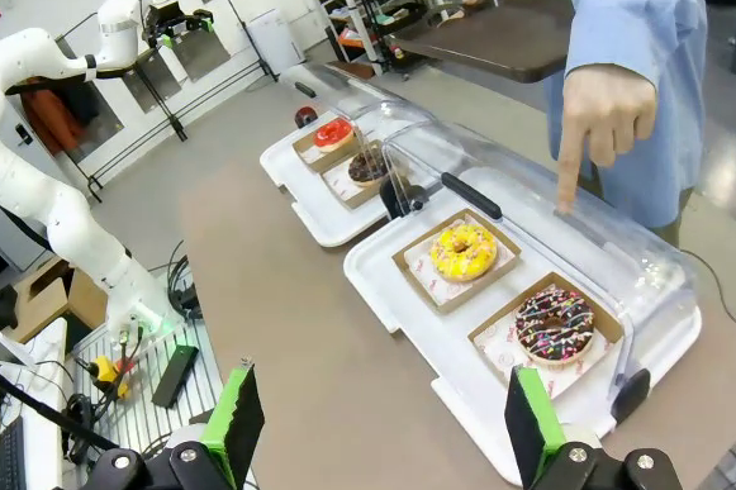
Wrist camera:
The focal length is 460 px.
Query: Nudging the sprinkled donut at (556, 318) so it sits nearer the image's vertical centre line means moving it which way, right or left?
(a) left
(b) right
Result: a
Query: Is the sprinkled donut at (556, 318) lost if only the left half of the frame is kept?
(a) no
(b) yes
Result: b
